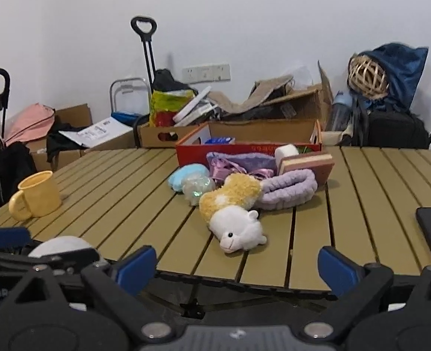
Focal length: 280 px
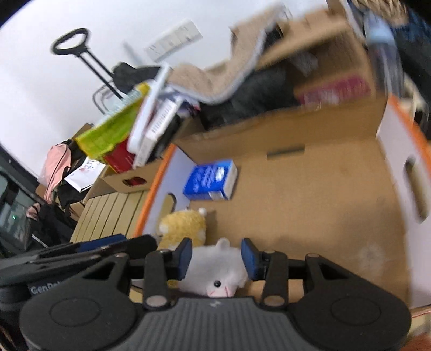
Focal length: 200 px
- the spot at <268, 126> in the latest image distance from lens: 0.24 m
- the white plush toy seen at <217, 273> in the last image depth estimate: 0.18 m
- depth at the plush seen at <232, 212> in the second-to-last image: 0.37 m
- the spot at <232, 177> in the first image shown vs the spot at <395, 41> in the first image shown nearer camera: The spot at <232, 177> in the first image shown
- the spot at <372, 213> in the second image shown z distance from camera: 0.16 m
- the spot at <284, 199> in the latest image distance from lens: 0.23 m
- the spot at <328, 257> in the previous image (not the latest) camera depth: 0.11 m
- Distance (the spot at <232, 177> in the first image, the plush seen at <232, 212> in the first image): 0.07 m
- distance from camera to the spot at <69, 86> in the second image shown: 0.83 m
